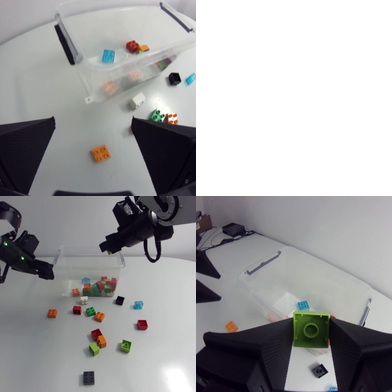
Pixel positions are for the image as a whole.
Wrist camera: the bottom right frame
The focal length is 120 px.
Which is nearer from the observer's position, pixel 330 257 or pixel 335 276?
pixel 335 276

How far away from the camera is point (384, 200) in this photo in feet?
0.804

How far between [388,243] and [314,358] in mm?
480

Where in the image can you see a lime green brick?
(311, 329)

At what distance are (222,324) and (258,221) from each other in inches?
27.83

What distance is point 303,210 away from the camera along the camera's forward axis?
0.491 metres

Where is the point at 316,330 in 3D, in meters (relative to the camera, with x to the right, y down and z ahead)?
(0.018, 0.031, 0.101)

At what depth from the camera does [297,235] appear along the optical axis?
24.18 inches

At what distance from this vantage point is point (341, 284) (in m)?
0.297

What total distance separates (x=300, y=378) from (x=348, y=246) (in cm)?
52.4

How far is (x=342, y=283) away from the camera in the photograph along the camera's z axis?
0.961 feet

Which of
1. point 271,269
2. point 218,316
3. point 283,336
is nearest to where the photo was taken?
point 283,336

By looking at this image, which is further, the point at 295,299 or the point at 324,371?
the point at 295,299

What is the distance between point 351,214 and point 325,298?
34.3 centimetres

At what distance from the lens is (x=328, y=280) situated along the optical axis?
0.317 metres

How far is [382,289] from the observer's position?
47.1cm

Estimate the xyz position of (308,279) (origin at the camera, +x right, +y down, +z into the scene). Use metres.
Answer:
(0.044, -0.044, 0.360)

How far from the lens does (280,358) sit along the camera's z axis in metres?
0.066
